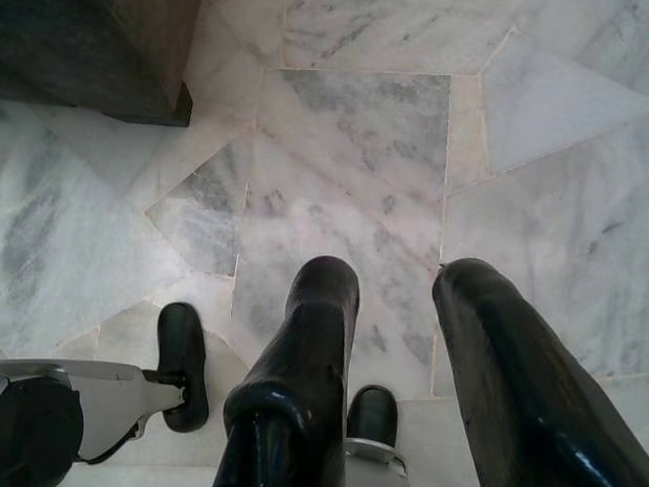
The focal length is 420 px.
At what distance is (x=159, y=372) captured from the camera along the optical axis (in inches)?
22.42

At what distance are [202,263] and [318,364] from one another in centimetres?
63.7

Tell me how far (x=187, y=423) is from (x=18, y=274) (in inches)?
15.36

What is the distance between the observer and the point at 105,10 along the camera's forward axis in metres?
0.388

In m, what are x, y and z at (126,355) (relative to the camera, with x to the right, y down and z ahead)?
(-0.311, 0.177, 0.666)

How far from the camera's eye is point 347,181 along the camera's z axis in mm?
668

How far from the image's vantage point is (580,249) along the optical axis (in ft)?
2.046

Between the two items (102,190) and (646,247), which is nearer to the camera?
(646,247)

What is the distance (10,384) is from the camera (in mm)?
313

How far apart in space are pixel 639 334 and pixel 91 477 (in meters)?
0.843

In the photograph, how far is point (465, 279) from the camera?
90mm

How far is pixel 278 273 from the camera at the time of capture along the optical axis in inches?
25.96

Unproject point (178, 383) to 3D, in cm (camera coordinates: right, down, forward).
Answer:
(-20.3, 19.4, 58.6)

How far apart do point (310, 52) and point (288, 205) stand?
0.262 m

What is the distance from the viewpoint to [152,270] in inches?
26.77

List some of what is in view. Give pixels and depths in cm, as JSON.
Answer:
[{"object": "sofa", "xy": [149, 78], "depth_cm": 51.2}]

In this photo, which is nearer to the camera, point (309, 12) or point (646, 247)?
point (646, 247)

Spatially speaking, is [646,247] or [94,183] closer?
[646,247]
